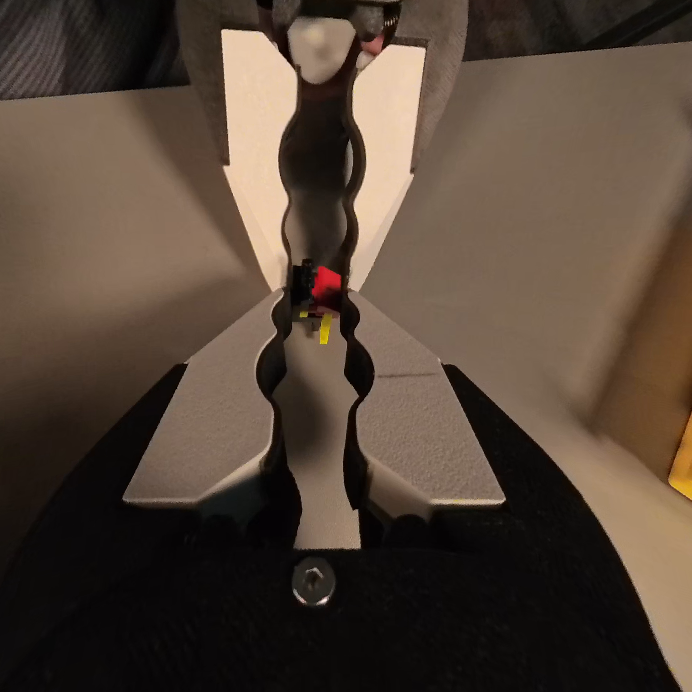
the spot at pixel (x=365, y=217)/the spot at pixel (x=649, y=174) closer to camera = The spot at pixel (x=365, y=217)
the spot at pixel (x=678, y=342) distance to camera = 21.4 centimetres
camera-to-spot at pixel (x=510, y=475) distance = 7.2 centimetres
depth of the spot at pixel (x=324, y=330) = 15.8 centimetres
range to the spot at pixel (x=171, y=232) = 17.0 centimetres
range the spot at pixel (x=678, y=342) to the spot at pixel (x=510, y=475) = 20.7 centimetres
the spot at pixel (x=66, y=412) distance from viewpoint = 14.7 centimetres
